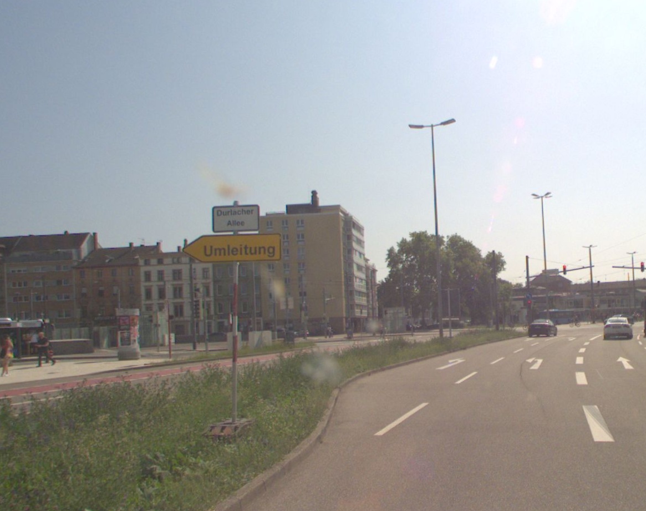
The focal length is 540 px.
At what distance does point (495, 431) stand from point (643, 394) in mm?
4843

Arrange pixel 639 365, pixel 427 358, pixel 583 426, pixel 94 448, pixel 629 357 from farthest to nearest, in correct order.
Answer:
pixel 427 358, pixel 629 357, pixel 639 365, pixel 583 426, pixel 94 448

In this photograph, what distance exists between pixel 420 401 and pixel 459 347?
1686 centimetres

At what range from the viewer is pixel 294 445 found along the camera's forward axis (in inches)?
242

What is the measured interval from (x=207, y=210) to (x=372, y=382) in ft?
25.8

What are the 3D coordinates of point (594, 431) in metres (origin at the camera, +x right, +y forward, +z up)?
(3.65, 6.48, -2.34)

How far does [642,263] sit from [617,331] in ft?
49.1

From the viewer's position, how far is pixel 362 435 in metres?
7.12

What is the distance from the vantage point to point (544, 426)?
272 inches

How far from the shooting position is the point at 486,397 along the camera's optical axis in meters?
9.98

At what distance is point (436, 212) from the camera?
1139 inches

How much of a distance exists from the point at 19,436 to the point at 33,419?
38.2 inches

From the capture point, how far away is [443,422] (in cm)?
771

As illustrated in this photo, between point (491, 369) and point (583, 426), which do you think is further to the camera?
point (491, 369)

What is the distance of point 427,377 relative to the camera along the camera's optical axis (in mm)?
14249

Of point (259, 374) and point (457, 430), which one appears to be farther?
point (259, 374)

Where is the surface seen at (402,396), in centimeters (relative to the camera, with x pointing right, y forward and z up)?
(164, 1074, -283)

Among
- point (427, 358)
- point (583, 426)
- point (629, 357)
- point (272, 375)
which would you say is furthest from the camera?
point (427, 358)

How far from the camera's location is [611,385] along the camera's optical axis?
420 inches

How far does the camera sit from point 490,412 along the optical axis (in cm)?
817

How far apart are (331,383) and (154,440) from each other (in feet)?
17.8

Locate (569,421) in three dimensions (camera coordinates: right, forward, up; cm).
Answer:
(357, 704, -237)
